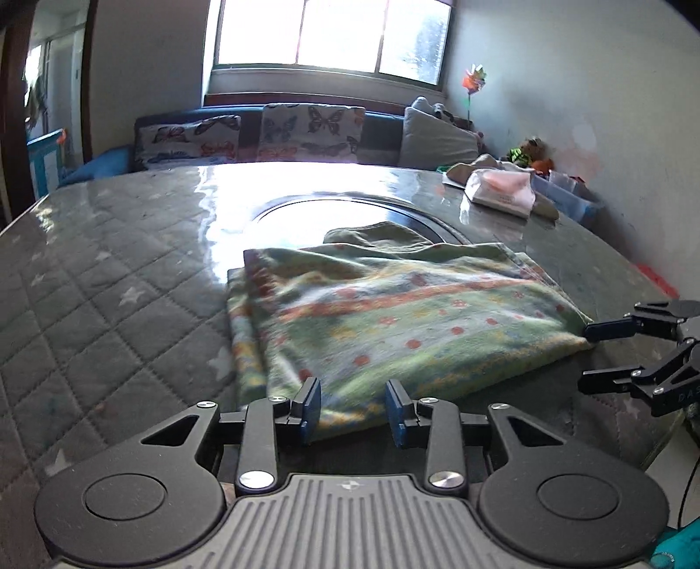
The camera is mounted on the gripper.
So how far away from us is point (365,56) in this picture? 222.3 cm
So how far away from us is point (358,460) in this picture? 15.3 cm
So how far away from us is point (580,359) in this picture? 23.7 cm
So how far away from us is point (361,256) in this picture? 29.2 cm
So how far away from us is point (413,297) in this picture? 24.3 cm
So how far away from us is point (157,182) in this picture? 46.0 cm
